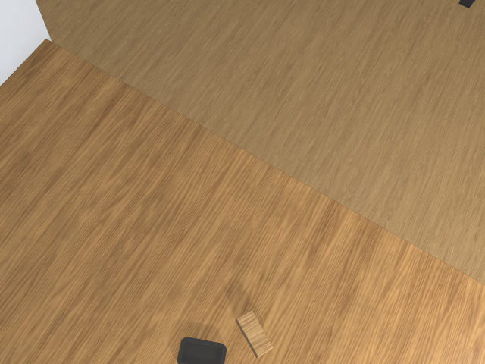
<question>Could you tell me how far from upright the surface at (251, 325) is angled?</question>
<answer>90 deg</answer>
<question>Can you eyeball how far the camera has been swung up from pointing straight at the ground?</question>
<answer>23 deg</answer>
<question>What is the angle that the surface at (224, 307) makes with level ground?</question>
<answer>0 deg</answer>
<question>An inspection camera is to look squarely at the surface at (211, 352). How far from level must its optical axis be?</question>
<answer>90 deg</answer>
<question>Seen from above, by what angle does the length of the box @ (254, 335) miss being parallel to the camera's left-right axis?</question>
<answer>59 deg</answer>
